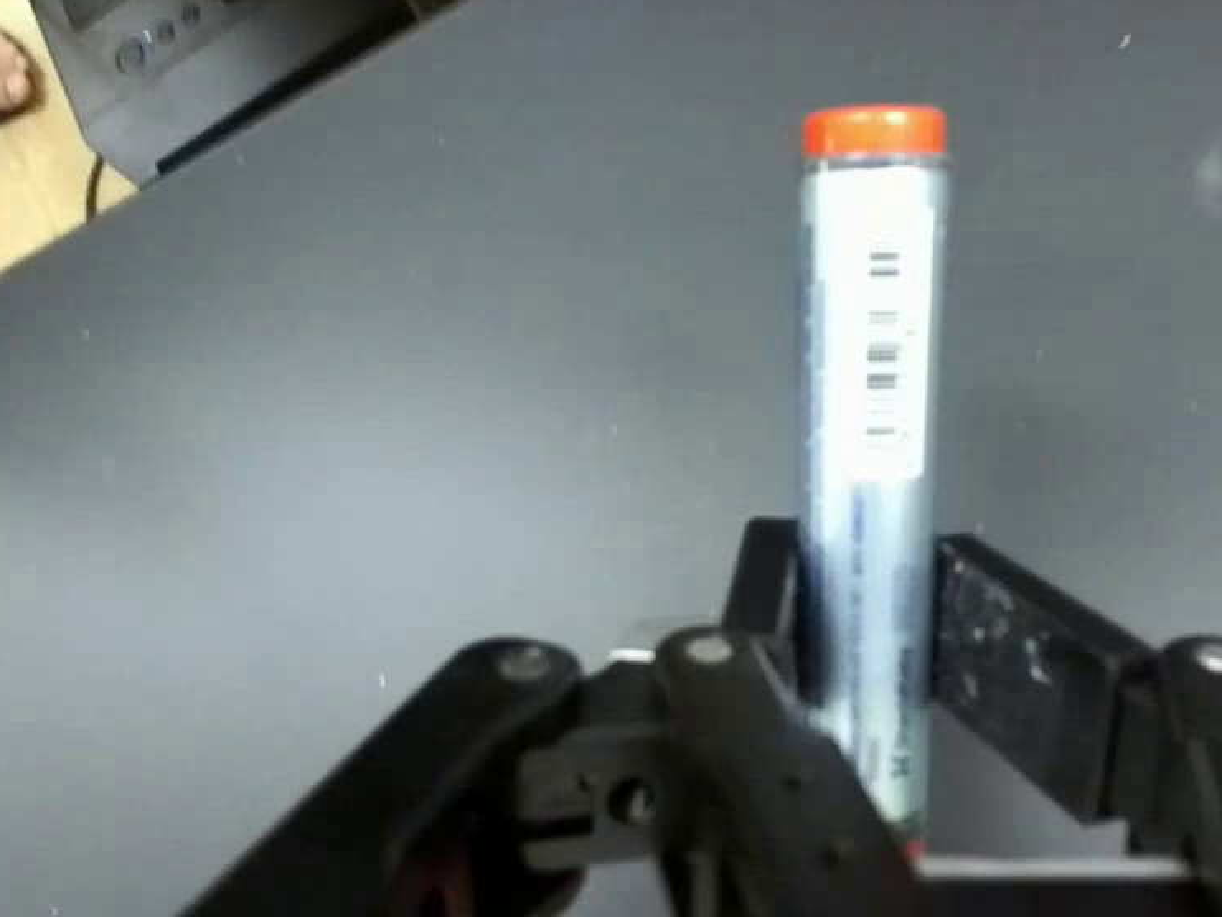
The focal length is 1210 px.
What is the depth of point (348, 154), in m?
0.270
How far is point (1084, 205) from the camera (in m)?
0.243
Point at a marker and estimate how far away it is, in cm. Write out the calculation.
Location: (874, 144)
Opposite edges: (804, 476), (929, 477)
Size in pixels = sqrt((929 - 804)^2 + (477 - 476)^2) = 125 px
Actual size: about 1.6 cm
Depth = focal length * actual size / size in pixels = 1210 * 1.6 / 125 = 15.5 cm
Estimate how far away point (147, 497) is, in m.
0.261
